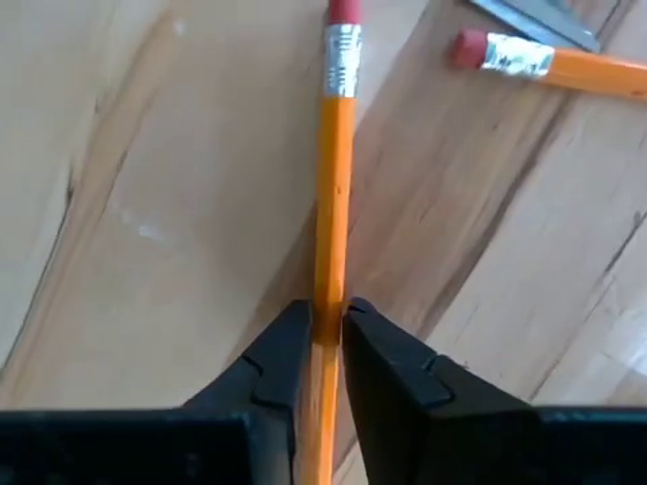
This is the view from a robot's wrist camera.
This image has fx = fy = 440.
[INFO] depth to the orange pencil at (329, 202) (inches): 3.9
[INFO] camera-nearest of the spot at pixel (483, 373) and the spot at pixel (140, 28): spot at pixel (140, 28)
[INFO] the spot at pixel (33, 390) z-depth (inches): 4.4
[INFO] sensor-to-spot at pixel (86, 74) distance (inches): 3.6
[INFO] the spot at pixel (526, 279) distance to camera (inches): 4.6
